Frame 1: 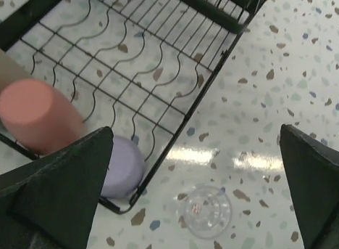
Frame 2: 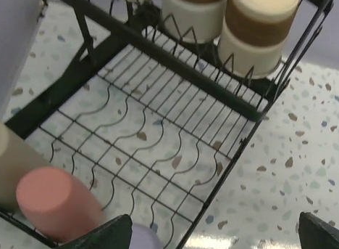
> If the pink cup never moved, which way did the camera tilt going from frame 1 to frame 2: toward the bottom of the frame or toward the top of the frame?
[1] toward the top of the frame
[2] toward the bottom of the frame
[1] toward the top of the frame
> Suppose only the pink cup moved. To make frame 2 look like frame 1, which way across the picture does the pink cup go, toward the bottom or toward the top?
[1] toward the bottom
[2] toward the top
[2] toward the top
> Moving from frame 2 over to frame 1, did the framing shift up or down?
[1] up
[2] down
[2] down
